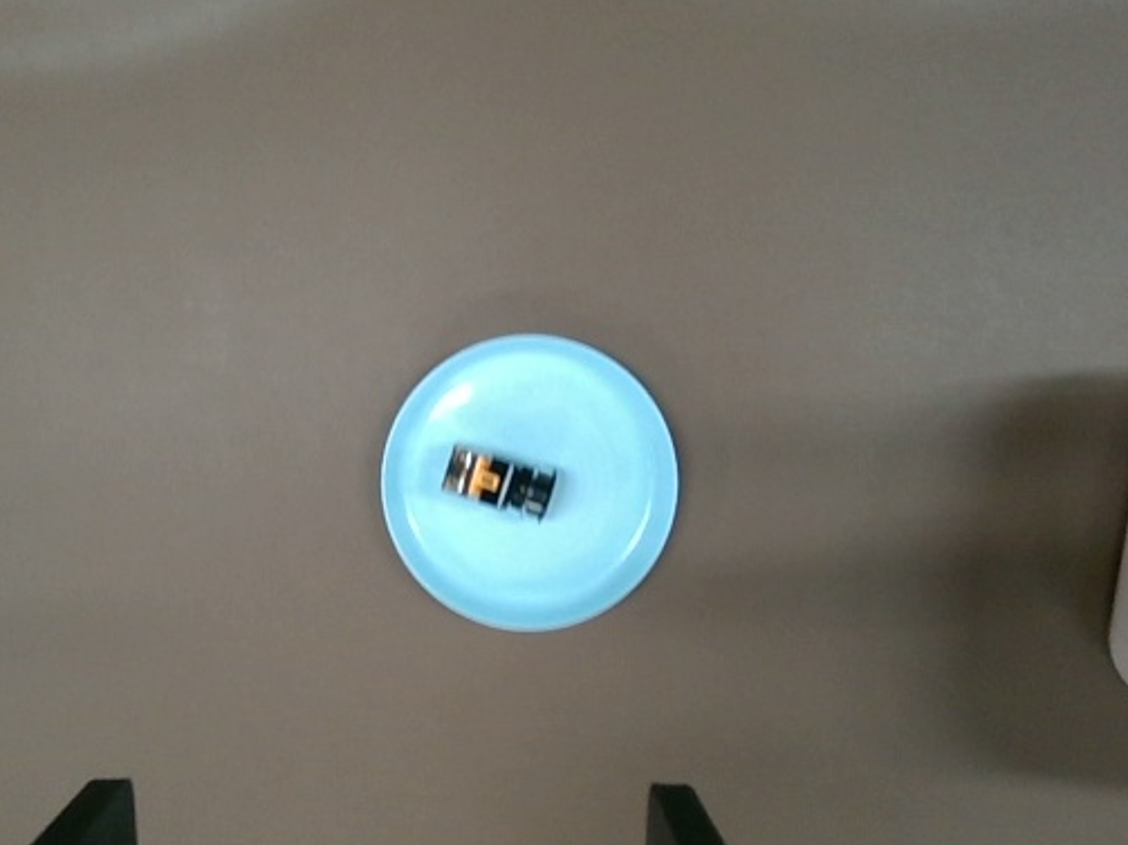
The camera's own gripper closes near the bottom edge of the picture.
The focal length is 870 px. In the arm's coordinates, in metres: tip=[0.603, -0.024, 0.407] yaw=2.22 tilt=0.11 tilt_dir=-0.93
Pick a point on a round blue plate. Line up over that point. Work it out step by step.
Round blue plate: pixel (541, 402)
Spot straight below the gripper: (502, 543)
Offset right in the picture ≈ 0.027 m
Offset up in the picture ≈ 0.090 m
Picture right, in the arm's axes = (cos(yaw), sin(yaw)) = (cos(2.22), sin(2.22)) = (-0.605, 0.797)
Picture up, in the arm's axes = (-sin(yaw), cos(yaw)) = (-0.797, -0.605)
Move = offset right * picture right + offset up * picture up = 0.027 * (-0.605, 0.797) + 0.090 * (-0.797, -0.605) = (-0.088, -0.033) m
Goal = tip + move = (0.603, -0.024) + (-0.088, -0.033) = (0.515, -0.057) m
Length of the move = sqrt((-0.088)^2 + (-0.033)^2) = 0.094 m
Already lined up (within 0.02 m)? 0.094 >= 0.02, so no
